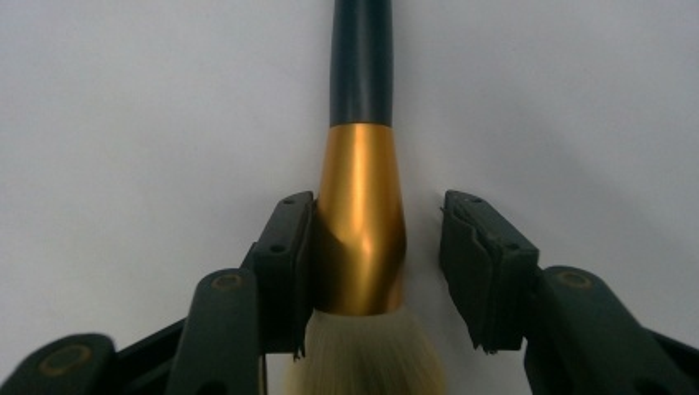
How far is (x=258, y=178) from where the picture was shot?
0.112m

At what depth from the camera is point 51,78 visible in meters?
0.112

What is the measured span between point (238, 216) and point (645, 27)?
0.440 feet

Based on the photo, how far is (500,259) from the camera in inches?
2.63

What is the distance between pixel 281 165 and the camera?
111mm

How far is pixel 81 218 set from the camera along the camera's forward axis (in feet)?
0.376

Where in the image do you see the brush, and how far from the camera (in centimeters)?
(360, 204), 8.0 centimeters

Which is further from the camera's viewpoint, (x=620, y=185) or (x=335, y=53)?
(x=620, y=185)

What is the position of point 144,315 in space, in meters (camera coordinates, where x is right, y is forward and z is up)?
(-0.067, 0.116, -0.039)

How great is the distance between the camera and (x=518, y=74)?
0.106 m

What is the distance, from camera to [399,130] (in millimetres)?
109

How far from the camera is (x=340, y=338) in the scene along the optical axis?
3.10 inches

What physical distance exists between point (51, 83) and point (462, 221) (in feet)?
0.426

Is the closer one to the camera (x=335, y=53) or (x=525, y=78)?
(x=335, y=53)

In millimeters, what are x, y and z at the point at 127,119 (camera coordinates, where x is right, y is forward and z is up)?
(-69, 112, 25)

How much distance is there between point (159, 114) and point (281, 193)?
0.149ft

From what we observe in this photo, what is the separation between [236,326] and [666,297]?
0.419 ft
